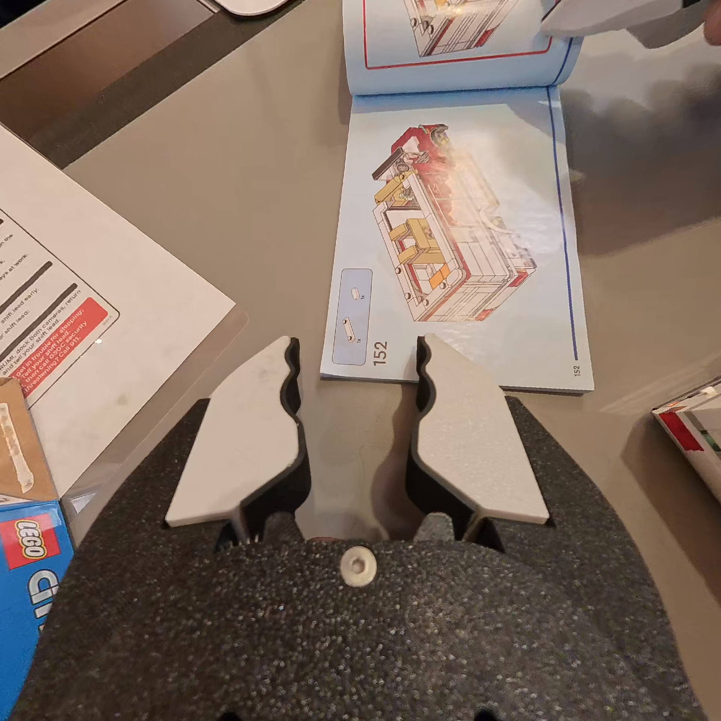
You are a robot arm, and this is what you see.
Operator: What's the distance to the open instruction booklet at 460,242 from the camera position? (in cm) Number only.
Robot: 16.5
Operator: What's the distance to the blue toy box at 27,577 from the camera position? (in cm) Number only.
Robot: 12.1
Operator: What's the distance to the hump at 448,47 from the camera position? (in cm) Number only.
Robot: 16.5
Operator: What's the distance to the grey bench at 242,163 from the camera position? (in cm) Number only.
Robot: 19.9
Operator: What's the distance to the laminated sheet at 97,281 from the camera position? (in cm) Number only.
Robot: 18.5
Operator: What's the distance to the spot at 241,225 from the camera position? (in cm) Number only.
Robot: 18.6
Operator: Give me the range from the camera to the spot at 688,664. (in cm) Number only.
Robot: 11.3
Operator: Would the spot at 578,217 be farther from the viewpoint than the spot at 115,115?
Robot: No
